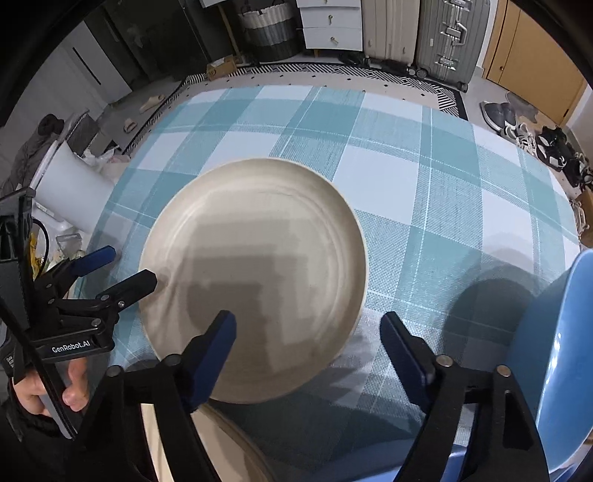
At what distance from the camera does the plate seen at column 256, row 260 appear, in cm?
20.1 centimetres
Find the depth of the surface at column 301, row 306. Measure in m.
0.186 metres
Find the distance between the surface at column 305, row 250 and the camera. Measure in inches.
7.8 inches
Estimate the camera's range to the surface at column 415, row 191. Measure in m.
0.206 metres
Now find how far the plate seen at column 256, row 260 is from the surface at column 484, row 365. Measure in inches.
9.6 inches
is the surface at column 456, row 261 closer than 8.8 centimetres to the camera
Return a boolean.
False
